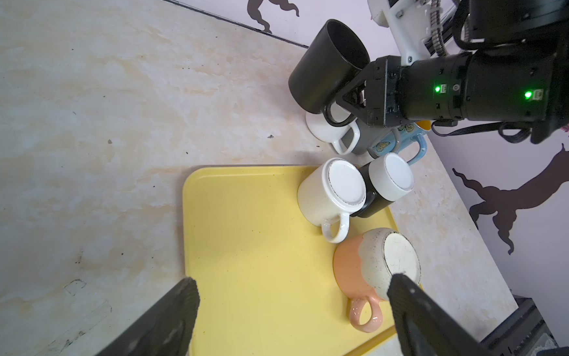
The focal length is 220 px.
The surface at column 108, row 281 is at a depth of 24 cm.
From the lens, the surface at column 415, row 165 is about 58 cm away.
Seen from the camera, the surface at column 111, row 319 lies at a depth of 23 cm.
The surface at column 114, row 107 lies at roughly 31 cm from the camera.
Between the surface at column 111, row 319 and the surface at column 108, row 281, the distance is 3 cm.
